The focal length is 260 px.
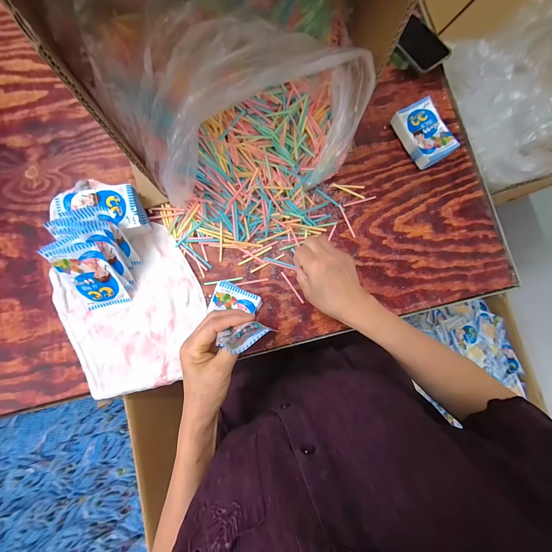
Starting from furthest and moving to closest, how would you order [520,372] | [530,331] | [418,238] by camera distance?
[530,331], [520,372], [418,238]

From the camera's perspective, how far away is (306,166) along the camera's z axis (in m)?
0.425

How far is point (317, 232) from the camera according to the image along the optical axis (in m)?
0.435

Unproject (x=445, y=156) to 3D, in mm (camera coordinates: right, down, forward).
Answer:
(302, -213, 460)

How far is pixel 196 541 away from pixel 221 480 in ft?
0.144

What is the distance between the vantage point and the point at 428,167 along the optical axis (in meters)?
0.460

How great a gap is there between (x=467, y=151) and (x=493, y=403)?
0.430m

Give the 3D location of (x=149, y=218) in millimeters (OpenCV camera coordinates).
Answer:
(-207, -94, 420)

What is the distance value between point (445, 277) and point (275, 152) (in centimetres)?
35.4

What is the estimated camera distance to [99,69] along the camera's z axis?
0.964 feet

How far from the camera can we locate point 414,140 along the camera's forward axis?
17.54 inches

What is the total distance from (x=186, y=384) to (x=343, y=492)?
0.610ft

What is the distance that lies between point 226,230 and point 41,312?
0.306 meters

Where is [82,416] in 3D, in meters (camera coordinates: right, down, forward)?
(-0.361, 0.262, 0.481)

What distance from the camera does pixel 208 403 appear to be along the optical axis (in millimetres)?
291

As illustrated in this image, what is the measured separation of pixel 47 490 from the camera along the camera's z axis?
1.582ft

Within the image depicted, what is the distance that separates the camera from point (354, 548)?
0.548 ft

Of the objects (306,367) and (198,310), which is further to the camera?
(306,367)

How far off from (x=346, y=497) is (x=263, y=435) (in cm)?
10.7

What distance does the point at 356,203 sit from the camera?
44.8cm

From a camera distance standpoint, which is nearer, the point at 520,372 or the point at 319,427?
the point at 319,427

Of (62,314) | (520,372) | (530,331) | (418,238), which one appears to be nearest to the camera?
(62,314)

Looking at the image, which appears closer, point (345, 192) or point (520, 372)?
point (345, 192)
